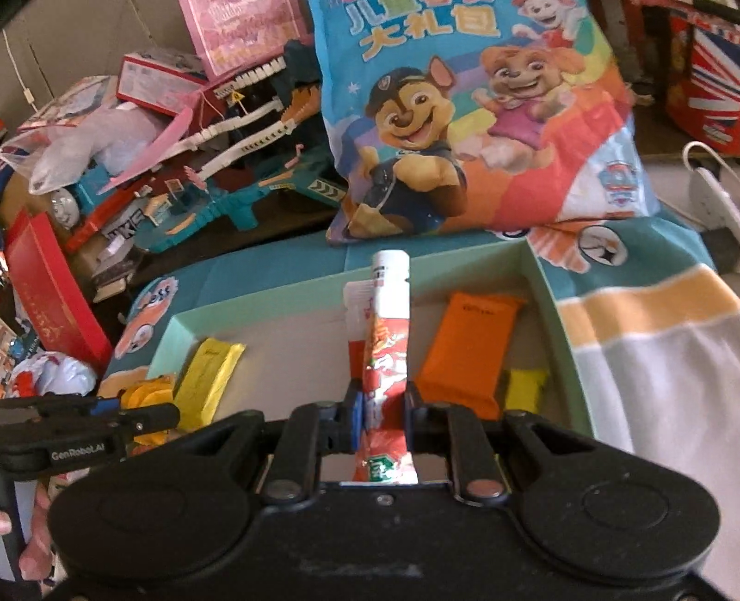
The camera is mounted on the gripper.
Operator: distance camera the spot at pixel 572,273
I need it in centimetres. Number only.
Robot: 29.2
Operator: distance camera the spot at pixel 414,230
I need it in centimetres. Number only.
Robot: 36.2
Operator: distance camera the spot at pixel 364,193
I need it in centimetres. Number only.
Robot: 35.6
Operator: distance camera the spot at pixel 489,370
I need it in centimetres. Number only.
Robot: 23.4
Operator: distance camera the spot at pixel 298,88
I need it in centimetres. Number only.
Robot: 49.5
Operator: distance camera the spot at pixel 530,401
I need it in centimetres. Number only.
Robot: 21.0
